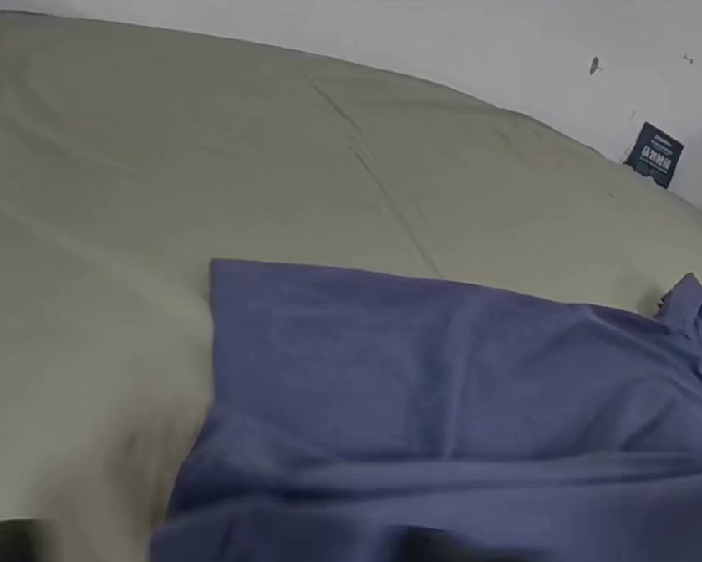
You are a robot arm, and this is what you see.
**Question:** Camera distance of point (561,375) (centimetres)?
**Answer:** ~34.7cm

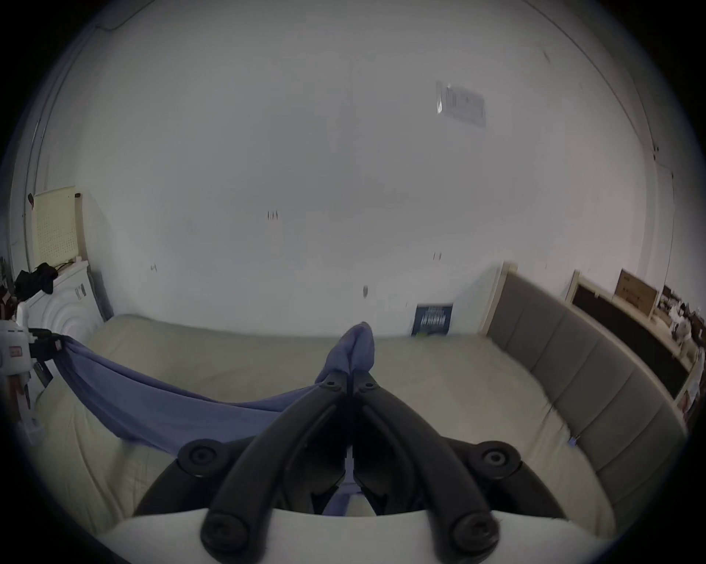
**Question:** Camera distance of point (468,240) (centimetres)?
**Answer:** ~73.4cm

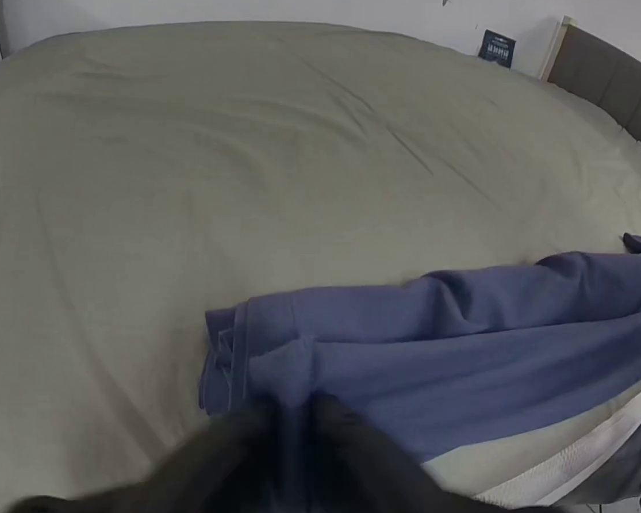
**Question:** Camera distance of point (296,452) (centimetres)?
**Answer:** ~8.8cm

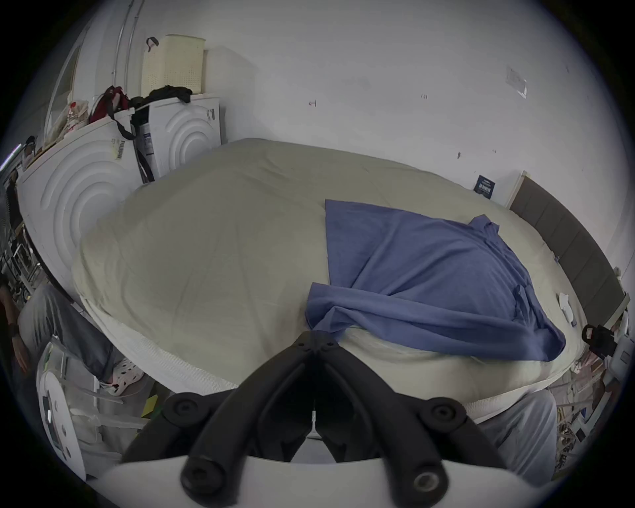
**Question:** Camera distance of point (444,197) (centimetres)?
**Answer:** ~62.7cm

